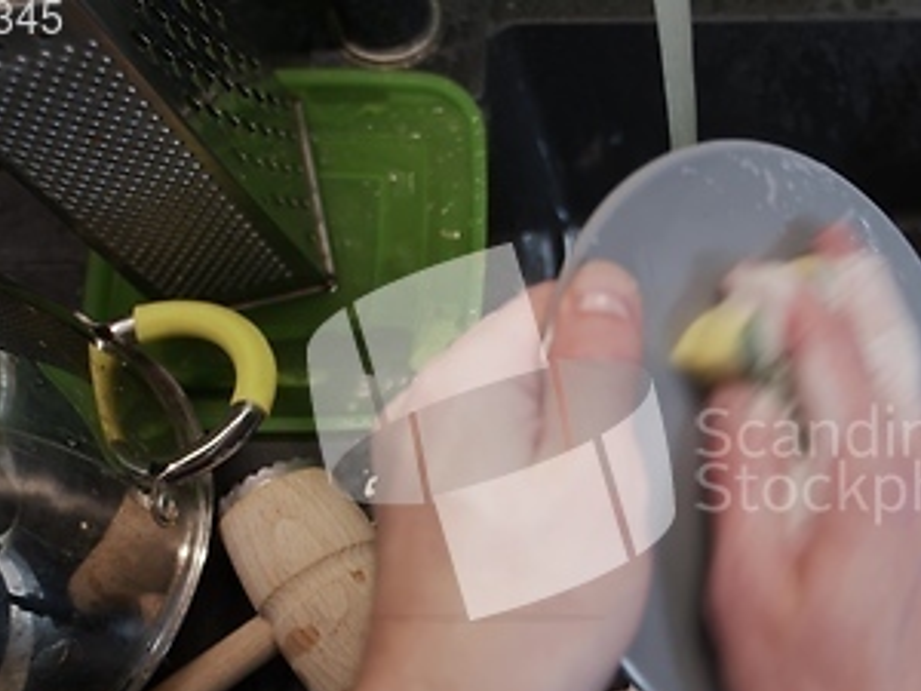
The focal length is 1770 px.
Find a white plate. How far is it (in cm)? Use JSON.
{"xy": [683, 284], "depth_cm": 65.0}
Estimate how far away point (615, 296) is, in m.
0.629
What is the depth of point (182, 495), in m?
0.647
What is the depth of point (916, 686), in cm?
66.3
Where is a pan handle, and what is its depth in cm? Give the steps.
Position in the image: (244, 376)
Endpoints: (191, 302), (231, 456)
Apparent span = √((231 - 191)² + (456 - 302)²) = 159 px
True span ≈ 5.7 cm
Distance from the camera = focal length · true span / apparent span = 1770 · 5.7 / 159 = 63.5 cm
